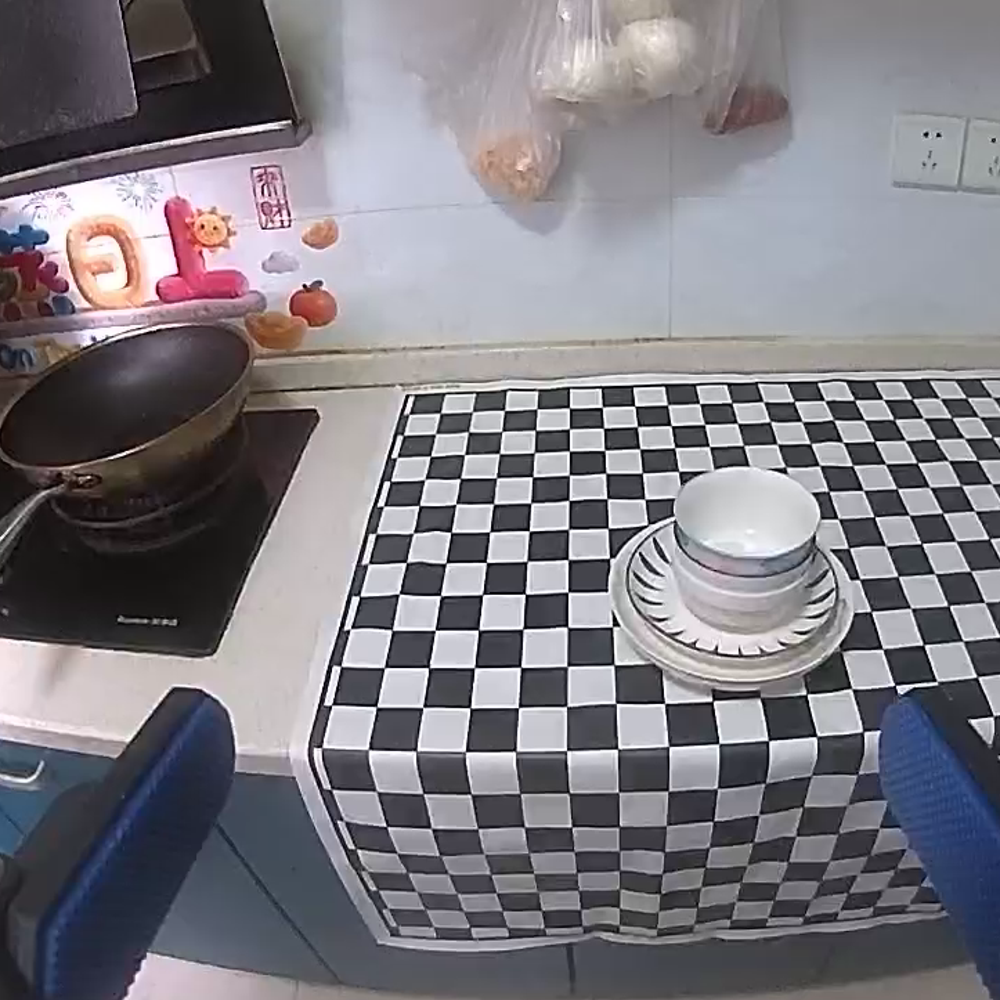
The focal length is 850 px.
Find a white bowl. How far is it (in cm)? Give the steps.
Location: (740, 517)
Edge pixels: (674, 522), (819, 522)
Apparent size = 819 - 674 = 145 px
True size ≈ 11.3 cm
Depth = focal length · true size / apparent size = 850 · 11.3 / 145 = 66.2 cm
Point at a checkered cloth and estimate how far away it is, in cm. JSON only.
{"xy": [502, 775], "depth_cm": 60.7}
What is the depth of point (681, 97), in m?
0.836
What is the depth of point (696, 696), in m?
0.641
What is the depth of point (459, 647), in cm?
69.7
